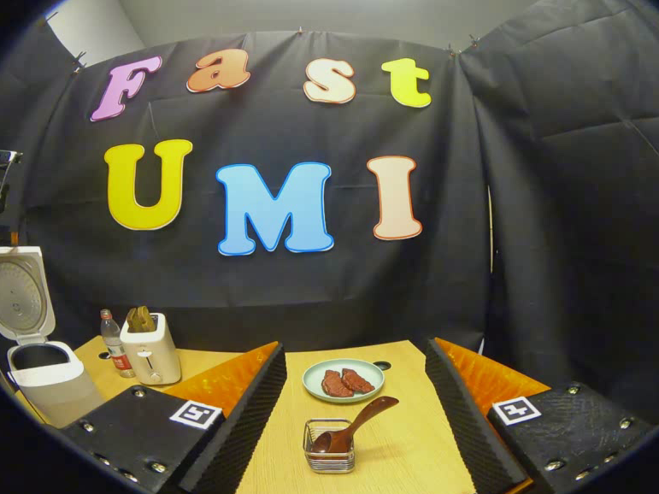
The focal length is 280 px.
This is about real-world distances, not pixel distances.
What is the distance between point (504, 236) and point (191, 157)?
1.060 m

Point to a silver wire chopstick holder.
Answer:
(329, 451)

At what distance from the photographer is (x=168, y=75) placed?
2.360 feet

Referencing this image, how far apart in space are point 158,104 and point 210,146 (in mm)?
327

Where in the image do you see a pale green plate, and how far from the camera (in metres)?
(314,385), 0.593 metres

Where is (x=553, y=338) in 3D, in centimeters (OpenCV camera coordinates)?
(64.1, 32.6, 56.6)

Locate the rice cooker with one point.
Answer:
(49, 383)

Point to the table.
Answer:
[395,447]

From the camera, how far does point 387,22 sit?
0.909m

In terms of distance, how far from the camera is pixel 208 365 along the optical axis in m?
0.691

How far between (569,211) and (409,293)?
23.24 inches

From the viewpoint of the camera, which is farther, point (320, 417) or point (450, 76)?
point (450, 76)

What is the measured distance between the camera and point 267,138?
0.798 meters

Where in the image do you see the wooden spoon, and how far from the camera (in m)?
[352,426], 0.319 m

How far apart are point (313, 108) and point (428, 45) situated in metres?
0.735

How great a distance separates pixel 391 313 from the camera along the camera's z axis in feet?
2.820

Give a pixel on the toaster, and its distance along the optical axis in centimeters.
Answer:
(150,353), 51.3 centimeters

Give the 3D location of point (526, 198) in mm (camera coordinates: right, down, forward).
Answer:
(633, -167, 711)

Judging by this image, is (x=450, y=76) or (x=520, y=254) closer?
(x=520, y=254)

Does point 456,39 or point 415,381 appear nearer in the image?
point 415,381

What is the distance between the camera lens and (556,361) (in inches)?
20.87

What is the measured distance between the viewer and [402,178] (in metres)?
0.853

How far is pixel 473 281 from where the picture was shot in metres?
0.857
